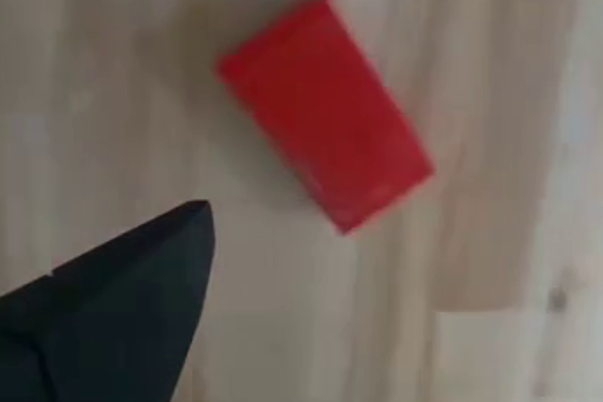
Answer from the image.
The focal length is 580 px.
the red block seen at (325, 113) measured width ... 34 mm.
the red block seen at (325, 113) end-to-end length ... 60 mm.
